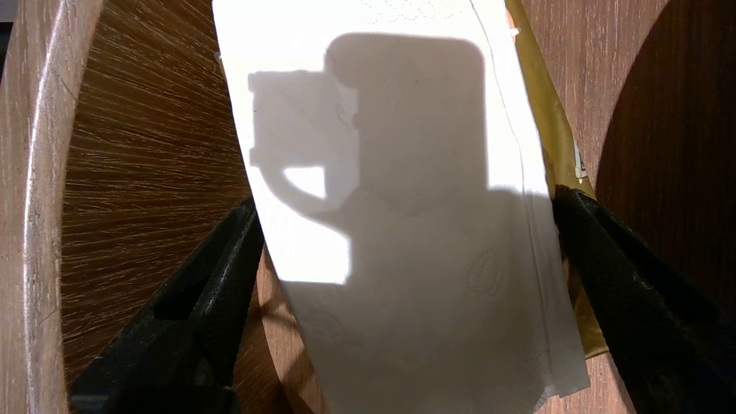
Prompt: What is the Euclidean distance between point [682, 322] and the drawer wall at [35, 172]? Reply in plain English.
Response: Close to 14.2 centimetres.

Prompt: Which is further off, point [682, 322] or the drawer wall at [35, 172]? Reply in plain English.
Response: The more distant is the drawer wall at [35, 172].

Prompt: Depth-wise, which is further back, point [163, 122] or point [702, 219]? Reply in plain English.
Response: Point [702, 219] is farther.

Prompt: Looking at this photo, what's the depth of point [651, 174]? Reply in plain English.
Response: It's 14.6 centimetres away.

Prompt: Would point [30, 86] be more than 6 centimetres from the camera in this shot? Yes or no?
Response: Yes

Prompt: What's the z-distance of point [566, 19] from the camera? Reply in plain English.
Response: 14.7 centimetres from the camera.

Prompt: Say how far point [566, 19] is from point [702, 219]. Reply in plain English.
Response: 9.6 centimetres or so.

